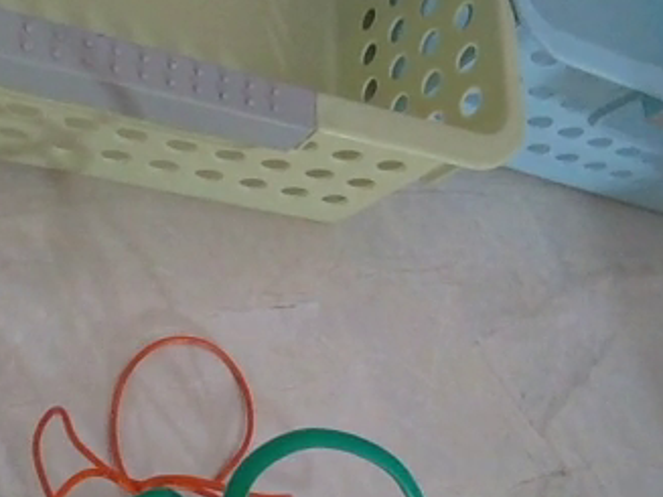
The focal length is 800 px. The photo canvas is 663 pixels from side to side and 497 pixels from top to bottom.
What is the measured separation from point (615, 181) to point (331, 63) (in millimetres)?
128

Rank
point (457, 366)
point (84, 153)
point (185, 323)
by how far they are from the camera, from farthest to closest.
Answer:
point (457, 366), point (185, 323), point (84, 153)

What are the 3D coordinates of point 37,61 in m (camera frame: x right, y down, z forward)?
(-0.060, -0.038, 0.157)

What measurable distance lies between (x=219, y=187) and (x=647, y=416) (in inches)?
8.02

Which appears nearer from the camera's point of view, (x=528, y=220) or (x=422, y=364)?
(x=422, y=364)

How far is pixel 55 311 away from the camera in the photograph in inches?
8.82

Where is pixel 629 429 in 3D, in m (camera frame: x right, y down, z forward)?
(0.116, 0.072, 0.331)

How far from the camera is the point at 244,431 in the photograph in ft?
0.799

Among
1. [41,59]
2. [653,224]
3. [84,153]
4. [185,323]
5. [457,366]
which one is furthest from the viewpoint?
[653,224]

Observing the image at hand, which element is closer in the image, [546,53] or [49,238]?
[49,238]

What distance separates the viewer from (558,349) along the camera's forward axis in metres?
0.324

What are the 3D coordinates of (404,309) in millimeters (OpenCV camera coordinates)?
(25, 22, 291)

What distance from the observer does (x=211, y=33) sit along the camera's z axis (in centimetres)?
28.1

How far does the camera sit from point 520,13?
0.238m

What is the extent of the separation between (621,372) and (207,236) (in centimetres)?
18.4

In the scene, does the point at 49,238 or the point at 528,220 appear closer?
the point at 49,238

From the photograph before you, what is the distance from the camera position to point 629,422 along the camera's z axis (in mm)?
331

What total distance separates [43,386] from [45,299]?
2.6 cm

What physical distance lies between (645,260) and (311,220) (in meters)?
0.169

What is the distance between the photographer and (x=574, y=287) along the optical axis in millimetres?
340

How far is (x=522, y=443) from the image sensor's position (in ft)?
0.983

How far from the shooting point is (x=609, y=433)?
1.064 feet

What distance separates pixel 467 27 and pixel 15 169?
142mm
